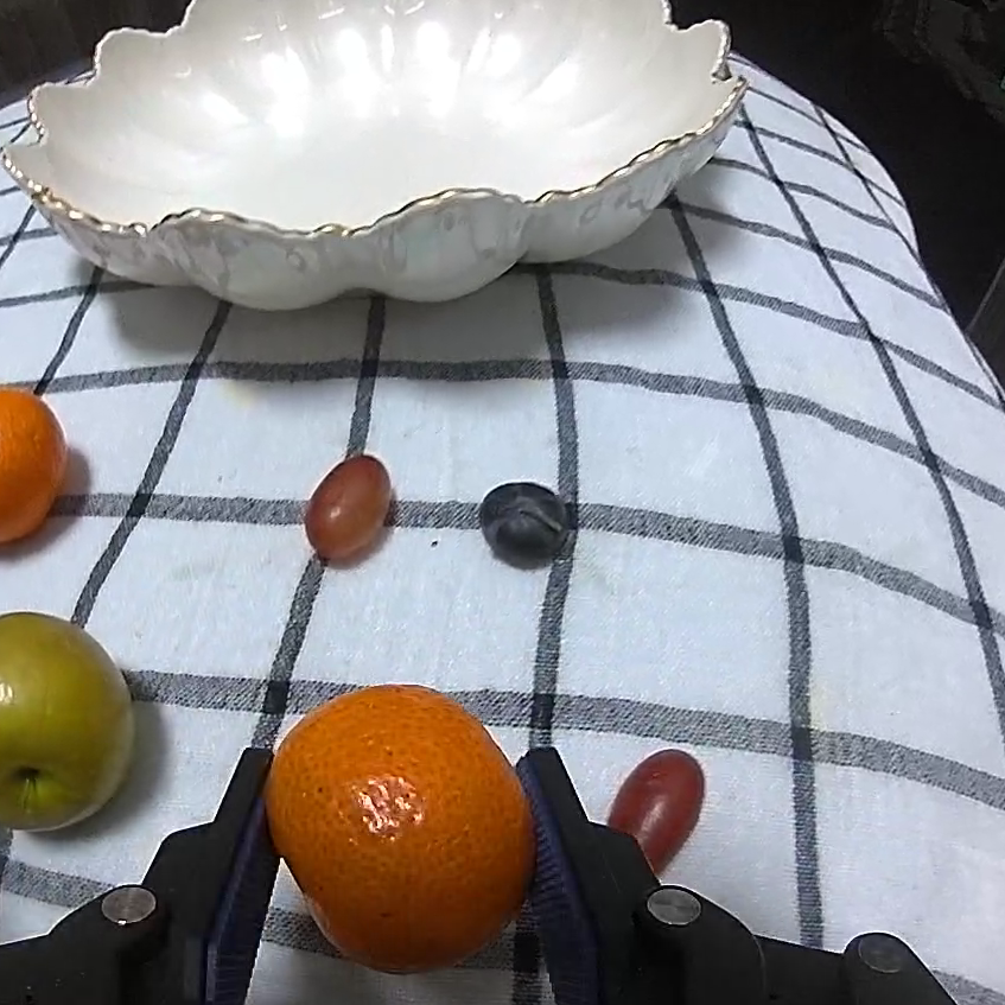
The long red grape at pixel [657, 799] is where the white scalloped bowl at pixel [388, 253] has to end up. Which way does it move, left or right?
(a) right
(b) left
a
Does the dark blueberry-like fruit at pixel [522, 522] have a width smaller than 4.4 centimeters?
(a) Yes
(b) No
a
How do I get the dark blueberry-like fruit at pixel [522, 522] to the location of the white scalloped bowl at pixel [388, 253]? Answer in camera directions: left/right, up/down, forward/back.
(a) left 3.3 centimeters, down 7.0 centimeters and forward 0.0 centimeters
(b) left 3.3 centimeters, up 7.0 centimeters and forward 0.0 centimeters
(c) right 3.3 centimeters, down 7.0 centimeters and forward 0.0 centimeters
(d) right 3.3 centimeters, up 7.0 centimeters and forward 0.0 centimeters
b
